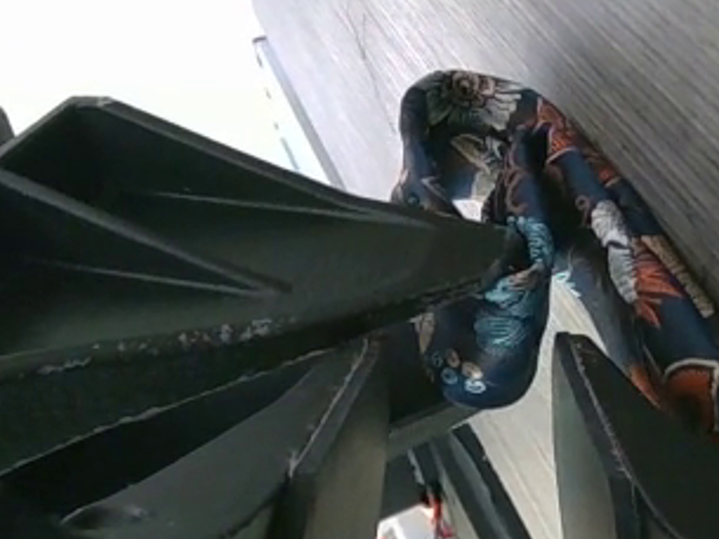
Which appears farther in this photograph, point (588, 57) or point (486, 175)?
point (486, 175)

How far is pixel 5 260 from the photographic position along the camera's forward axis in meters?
0.15

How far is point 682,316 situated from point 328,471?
62 millimetres

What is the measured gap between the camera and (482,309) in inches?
5.59

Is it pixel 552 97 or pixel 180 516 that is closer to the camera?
pixel 180 516

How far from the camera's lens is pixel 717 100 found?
114mm

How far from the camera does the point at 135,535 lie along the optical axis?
6.5 centimetres

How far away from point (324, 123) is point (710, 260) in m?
0.35

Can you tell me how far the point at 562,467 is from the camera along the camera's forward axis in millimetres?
127

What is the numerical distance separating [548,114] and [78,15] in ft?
1.62

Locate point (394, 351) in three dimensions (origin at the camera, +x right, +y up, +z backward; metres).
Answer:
(0.006, -0.014, -0.155)

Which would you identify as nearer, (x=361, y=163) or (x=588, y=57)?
(x=588, y=57)

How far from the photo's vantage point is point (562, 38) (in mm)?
155

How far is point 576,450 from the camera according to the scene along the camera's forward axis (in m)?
0.11

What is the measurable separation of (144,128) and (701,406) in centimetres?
9.9

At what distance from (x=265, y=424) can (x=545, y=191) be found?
7.5cm

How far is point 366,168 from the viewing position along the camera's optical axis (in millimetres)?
397

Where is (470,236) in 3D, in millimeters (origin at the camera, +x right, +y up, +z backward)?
(17, 5, -142)

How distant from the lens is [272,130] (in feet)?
2.31

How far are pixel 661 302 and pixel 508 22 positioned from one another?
7.2 cm

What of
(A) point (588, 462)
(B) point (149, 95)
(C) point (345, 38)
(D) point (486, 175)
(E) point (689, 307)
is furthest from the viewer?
(B) point (149, 95)

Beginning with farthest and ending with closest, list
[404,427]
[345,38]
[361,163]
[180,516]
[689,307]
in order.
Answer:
[361,163], [345,38], [404,427], [689,307], [180,516]

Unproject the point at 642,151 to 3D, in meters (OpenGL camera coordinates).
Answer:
(0.045, 0.019, -0.140)
